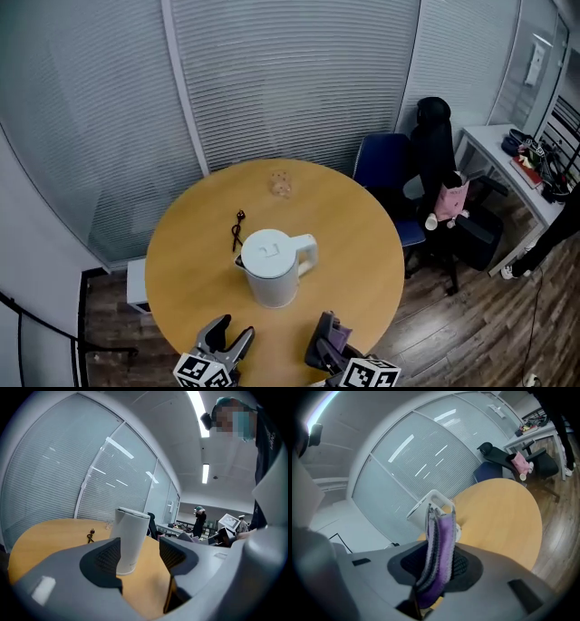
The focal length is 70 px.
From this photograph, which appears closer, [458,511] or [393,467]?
[458,511]

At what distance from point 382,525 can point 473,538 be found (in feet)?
4.957

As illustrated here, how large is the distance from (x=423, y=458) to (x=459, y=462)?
498 mm

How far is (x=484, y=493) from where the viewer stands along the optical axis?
41.5 centimetres

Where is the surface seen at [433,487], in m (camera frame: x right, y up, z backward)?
(-0.039, 0.261, -0.940)

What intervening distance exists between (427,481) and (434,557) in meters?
0.941

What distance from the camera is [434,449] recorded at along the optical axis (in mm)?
803

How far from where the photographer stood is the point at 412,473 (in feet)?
2.930

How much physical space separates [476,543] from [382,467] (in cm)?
141.3

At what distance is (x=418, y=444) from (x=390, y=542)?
72.17 inches

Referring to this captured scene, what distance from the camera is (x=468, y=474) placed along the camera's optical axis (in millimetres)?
877

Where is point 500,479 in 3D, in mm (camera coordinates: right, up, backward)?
(448, 191, -359)

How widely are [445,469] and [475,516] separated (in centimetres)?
78.0

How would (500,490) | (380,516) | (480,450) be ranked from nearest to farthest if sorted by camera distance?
(500,490) < (480,450) < (380,516)

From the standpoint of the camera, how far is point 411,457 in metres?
0.833

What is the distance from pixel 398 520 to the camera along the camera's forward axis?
3.559 feet

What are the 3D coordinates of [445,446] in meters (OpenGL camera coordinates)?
(0.136, 0.835, -0.785)

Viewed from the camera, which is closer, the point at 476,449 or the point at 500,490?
the point at 500,490

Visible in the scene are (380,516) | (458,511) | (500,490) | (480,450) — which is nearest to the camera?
(500,490)

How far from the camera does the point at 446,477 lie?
0.901m

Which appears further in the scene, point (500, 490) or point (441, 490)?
point (441, 490)

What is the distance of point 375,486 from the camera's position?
3.087ft

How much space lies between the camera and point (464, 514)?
1.438ft
